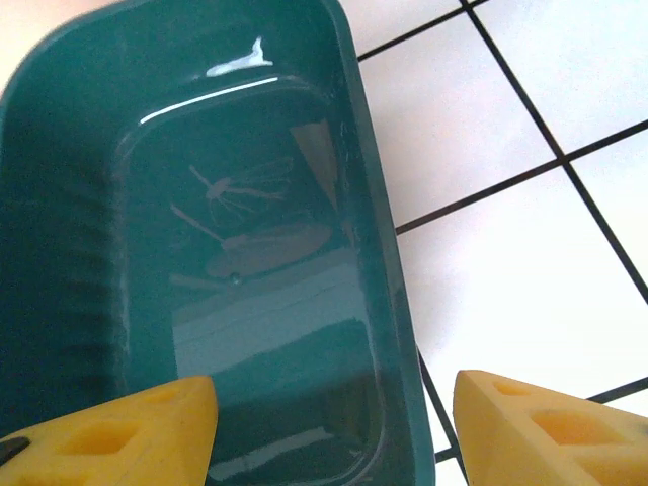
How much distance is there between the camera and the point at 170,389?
0.081 m

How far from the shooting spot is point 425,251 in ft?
0.631

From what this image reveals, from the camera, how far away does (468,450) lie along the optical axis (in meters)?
0.084

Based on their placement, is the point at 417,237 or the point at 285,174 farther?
the point at 285,174

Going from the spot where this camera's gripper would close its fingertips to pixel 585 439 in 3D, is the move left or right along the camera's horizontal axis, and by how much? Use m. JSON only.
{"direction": "right", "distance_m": 0.043}

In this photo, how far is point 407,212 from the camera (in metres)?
0.199

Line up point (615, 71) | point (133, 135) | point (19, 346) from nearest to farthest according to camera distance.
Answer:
point (19, 346) < point (615, 71) < point (133, 135)

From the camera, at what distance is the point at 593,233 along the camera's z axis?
7.03 inches

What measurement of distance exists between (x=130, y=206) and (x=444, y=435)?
20.3 cm

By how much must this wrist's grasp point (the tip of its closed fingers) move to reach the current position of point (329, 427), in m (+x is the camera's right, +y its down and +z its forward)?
(0.001, 0.048, 0.089)

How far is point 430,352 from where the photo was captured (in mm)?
182

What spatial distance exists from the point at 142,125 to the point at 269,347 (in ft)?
0.496

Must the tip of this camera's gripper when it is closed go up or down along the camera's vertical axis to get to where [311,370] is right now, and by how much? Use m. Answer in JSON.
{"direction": "down", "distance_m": 0.024}

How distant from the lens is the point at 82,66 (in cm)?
19.9

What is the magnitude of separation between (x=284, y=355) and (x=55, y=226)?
0.426 ft

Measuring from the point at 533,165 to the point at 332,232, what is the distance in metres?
0.102

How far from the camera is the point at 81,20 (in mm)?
185

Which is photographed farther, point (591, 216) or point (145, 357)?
point (145, 357)

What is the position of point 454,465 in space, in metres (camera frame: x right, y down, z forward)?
(0.056, 0.093, 0.170)

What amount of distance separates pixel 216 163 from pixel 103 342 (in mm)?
113

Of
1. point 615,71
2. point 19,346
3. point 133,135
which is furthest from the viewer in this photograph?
point 133,135

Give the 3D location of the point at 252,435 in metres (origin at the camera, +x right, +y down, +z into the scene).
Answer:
(-0.034, 0.089, 0.188)

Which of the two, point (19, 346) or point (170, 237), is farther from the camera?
point (170, 237)

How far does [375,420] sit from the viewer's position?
0.179m

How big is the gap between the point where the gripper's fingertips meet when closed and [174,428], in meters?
0.036

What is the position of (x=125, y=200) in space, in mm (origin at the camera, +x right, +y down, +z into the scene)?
(-114, -27, 229)

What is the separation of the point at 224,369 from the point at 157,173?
4.63 inches
